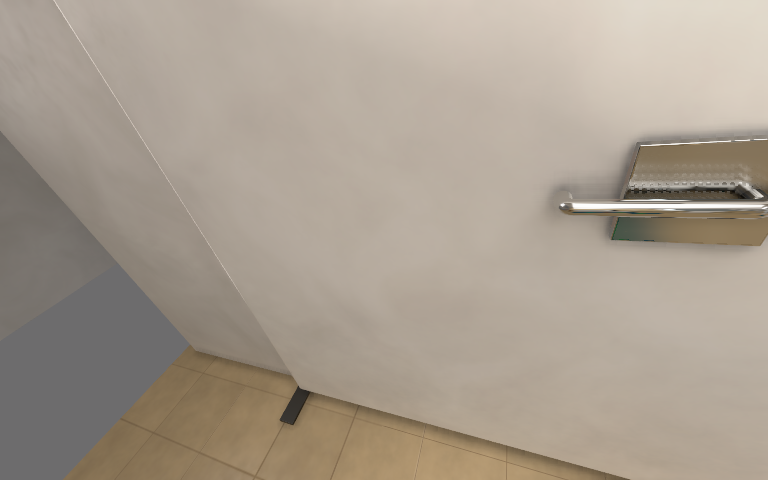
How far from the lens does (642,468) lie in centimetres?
88.3

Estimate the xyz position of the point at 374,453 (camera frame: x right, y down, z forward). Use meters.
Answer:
(-0.037, 0.821, 1.152)

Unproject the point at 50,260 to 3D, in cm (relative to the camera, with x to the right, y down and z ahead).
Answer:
(-262.7, 16.1, 236.0)

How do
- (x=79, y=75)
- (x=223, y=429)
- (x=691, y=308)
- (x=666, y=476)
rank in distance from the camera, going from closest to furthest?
(x=691, y=308) < (x=79, y=75) < (x=666, y=476) < (x=223, y=429)

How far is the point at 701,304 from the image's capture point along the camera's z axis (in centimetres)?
52.6

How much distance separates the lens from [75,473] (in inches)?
50.86

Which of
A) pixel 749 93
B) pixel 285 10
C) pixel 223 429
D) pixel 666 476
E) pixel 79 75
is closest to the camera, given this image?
pixel 749 93

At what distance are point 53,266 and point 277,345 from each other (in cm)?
250.8

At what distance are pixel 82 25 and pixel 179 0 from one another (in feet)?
0.89

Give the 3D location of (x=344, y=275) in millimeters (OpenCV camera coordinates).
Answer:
(-105, 94, 795)

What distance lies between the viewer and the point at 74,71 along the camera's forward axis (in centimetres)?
75.4

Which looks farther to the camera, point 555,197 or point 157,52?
point 157,52

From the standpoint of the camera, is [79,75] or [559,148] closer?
[559,148]

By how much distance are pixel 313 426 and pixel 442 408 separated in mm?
585

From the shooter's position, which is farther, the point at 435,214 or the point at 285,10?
the point at 435,214

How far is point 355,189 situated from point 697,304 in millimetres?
655

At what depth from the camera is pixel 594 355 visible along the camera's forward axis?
678 mm

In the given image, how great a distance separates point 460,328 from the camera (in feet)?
2.53

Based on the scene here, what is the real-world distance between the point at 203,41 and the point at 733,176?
2.742 ft

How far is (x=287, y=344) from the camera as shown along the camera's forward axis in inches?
45.51

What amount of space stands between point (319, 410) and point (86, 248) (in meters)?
2.66

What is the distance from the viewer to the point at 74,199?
114.0cm

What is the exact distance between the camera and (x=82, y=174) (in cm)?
102.0
